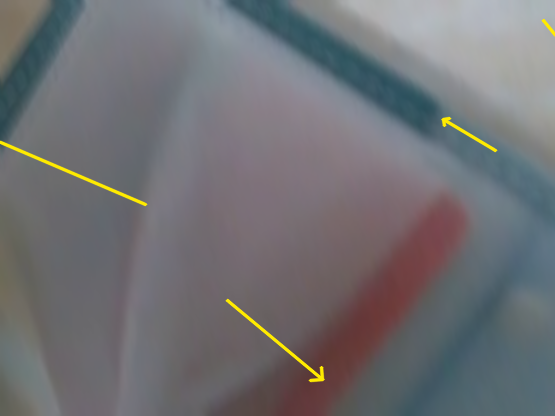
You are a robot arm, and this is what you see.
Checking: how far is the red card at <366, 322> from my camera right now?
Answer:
0.105 m
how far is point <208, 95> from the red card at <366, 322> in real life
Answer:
0.036 m
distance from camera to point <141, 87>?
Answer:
0.119 m
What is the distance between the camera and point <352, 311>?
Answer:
0.105 m
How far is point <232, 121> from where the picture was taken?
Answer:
0.114 m
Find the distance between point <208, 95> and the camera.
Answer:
0.115 m
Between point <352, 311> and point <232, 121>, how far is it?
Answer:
0.029 m
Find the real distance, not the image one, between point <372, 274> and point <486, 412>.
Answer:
0.020 m
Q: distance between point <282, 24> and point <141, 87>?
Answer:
0.021 m
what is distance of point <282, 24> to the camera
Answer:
0.119 m
